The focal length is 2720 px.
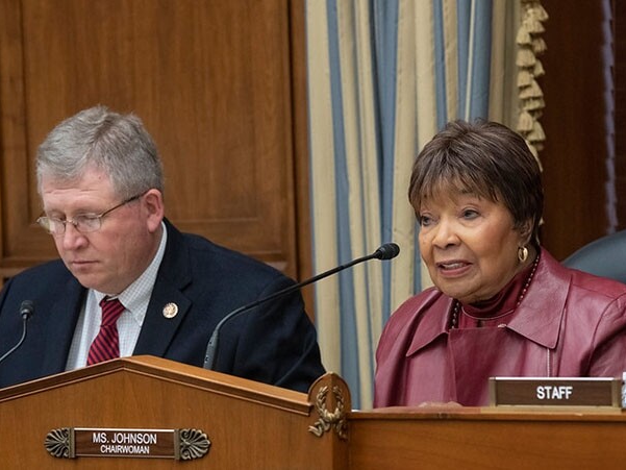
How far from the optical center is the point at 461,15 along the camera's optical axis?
6890mm

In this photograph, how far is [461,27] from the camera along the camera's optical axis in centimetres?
690

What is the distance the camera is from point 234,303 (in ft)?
18.4

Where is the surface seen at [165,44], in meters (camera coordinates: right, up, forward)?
(-0.44, 0.56, 8.02)

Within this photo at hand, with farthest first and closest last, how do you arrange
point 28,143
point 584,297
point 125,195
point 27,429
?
point 28,143 > point 125,195 > point 584,297 > point 27,429

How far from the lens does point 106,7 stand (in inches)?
319

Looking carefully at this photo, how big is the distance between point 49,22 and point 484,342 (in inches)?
145

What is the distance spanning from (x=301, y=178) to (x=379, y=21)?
805 mm

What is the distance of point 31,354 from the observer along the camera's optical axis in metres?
5.75

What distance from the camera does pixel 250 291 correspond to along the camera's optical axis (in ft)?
18.5

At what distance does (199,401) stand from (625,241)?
2.06m

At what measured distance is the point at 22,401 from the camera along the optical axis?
3.67 m

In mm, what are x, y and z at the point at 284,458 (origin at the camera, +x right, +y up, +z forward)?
(-35, -277, 3373)

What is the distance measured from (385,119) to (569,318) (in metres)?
2.48

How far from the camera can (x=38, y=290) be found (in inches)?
238

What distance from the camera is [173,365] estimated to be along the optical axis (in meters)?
3.61

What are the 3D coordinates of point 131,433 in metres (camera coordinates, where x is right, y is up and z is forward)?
(-0.23, -0.25, 3.50)

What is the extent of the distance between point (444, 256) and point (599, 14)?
3.07m

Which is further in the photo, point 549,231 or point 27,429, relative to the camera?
point 549,231

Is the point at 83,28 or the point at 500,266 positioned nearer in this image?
the point at 500,266

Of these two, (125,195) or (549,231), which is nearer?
(125,195)

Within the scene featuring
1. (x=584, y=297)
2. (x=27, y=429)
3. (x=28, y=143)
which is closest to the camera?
(x=27, y=429)

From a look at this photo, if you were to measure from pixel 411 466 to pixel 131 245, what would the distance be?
8.04 ft
